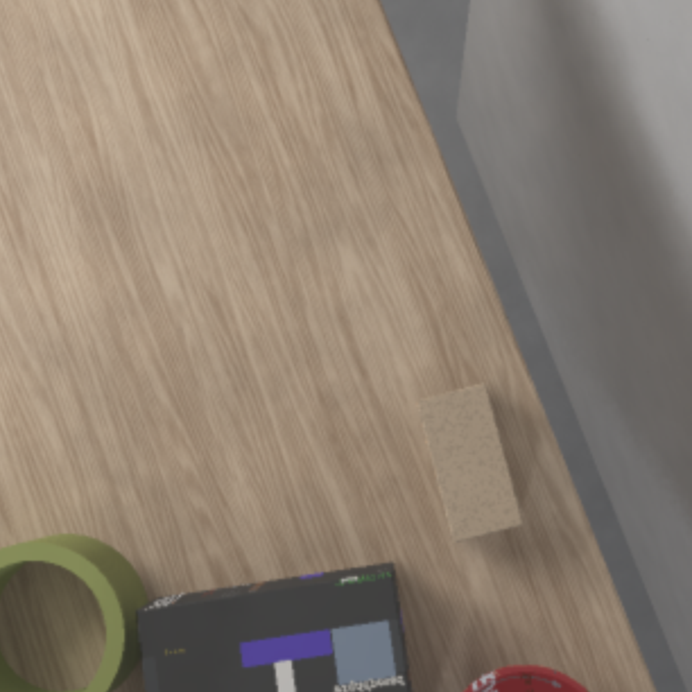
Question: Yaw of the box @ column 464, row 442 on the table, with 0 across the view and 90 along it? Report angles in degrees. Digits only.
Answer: 76

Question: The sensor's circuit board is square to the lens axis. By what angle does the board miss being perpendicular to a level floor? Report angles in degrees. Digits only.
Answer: 83

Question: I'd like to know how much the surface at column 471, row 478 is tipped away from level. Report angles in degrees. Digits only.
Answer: 0

